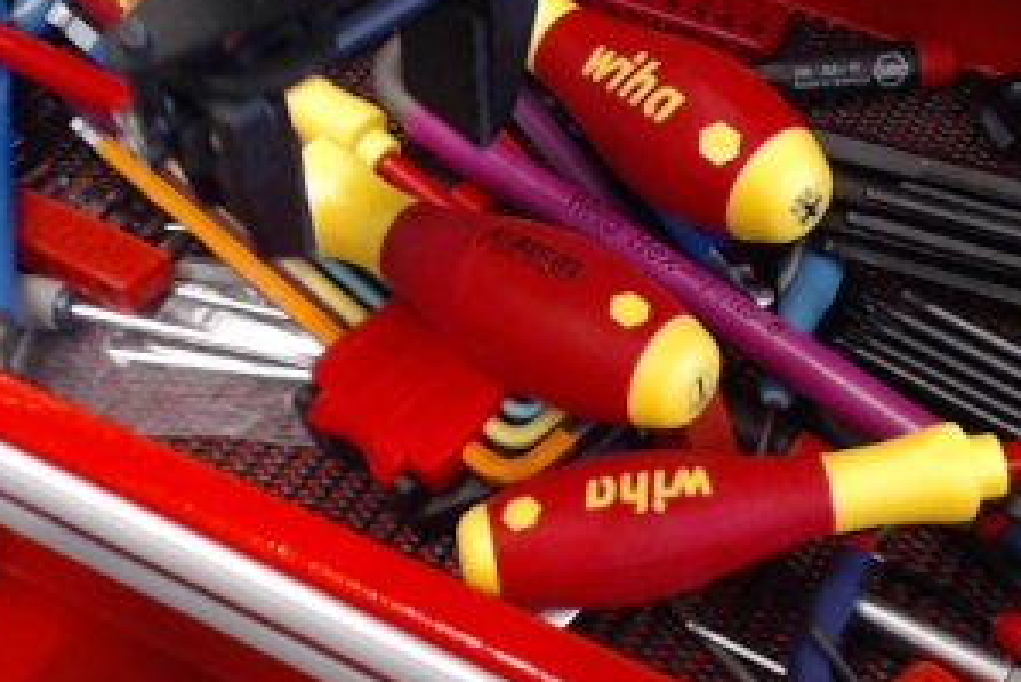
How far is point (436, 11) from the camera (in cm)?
43.0
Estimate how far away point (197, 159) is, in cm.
39.0
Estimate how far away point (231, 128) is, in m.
0.377
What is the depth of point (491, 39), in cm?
41.9
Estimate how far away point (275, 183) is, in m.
0.396
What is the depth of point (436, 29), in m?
0.434
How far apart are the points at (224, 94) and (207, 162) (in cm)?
1.5
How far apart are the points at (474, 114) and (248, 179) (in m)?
0.067
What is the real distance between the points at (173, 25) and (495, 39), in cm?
7.4
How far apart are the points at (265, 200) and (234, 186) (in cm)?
1.1
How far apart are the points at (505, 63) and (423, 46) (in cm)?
2.3
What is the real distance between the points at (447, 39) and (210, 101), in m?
0.069
